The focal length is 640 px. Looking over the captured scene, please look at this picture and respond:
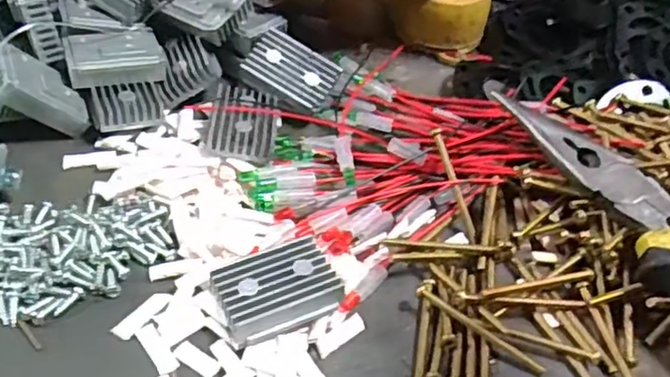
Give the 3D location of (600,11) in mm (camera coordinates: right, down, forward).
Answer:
(163, -109, 401)

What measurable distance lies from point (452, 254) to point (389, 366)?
60mm

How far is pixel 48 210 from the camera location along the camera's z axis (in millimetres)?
270

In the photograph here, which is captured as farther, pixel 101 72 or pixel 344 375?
pixel 101 72

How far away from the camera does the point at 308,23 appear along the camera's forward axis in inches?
16.08

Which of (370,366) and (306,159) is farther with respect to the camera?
(306,159)

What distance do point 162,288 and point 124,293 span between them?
15mm

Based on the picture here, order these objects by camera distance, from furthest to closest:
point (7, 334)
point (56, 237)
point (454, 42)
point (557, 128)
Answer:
point (454, 42) → point (557, 128) → point (56, 237) → point (7, 334)

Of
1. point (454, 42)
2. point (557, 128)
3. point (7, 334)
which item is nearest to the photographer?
point (7, 334)

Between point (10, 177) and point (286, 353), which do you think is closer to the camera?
point (286, 353)

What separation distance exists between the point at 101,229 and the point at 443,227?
0.151 m

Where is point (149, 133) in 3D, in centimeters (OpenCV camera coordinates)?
(-9.1, -2.7, 31.0)

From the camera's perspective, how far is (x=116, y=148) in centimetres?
30.2

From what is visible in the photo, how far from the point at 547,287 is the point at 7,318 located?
217mm

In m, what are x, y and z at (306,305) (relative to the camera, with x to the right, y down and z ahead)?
(-0.011, 0.044, 0.239)

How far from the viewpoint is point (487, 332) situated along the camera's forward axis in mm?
252

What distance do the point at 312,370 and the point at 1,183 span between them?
0.504 ft

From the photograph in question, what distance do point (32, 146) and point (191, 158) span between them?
3.10 inches

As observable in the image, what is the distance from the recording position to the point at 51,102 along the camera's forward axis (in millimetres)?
287

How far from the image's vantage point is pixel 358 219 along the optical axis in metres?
0.279

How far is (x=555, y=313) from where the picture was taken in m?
0.265

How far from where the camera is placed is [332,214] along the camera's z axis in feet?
0.914

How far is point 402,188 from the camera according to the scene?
0.296 metres
